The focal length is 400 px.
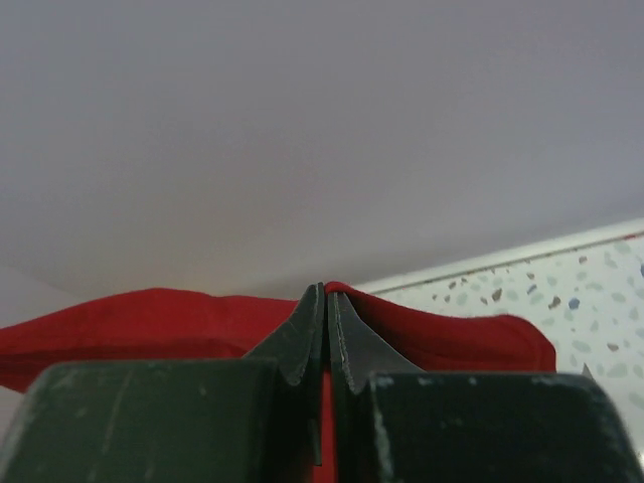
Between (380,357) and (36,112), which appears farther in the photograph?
(36,112)

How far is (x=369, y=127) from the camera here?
0.416 m

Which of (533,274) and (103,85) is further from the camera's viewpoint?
(533,274)

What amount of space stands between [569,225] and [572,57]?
26.8cm

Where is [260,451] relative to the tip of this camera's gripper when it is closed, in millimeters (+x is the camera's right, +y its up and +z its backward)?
(-5, 0, 115)

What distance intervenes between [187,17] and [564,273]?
533mm

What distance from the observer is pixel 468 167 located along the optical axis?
459 mm

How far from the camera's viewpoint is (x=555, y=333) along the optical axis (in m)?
0.503

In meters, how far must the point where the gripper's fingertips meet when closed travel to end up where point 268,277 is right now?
0.571

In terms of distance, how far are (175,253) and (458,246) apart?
1.485ft

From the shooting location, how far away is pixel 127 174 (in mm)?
495

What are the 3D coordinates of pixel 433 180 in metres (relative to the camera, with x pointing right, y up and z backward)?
(0.125, 0.081, -0.480)

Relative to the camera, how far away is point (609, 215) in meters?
0.517

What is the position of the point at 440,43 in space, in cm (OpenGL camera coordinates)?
(9.4, 17.5, -33.7)

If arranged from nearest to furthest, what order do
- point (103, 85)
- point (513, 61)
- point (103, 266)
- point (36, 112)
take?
point (513, 61), point (103, 85), point (36, 112), point (103, 266)

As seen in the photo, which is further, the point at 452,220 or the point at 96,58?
the point at 452,220

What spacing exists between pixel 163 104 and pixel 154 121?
29 millimetres

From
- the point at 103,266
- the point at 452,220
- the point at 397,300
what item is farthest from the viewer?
the point at 103,266

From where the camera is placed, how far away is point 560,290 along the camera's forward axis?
20.66 inches

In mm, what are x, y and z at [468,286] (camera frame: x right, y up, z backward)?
(208, -58, -596)

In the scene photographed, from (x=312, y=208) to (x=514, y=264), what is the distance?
1.002ft

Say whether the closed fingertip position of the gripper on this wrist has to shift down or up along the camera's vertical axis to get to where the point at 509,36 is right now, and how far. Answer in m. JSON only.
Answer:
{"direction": "up", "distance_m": 0.195}

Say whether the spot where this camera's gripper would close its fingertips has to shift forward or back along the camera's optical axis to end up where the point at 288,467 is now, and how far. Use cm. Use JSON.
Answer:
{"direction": "back", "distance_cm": 9.4}

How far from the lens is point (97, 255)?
26.49 inches

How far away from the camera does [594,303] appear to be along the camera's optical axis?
0.497 metres

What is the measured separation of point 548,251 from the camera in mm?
557

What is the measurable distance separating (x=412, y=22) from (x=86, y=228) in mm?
549
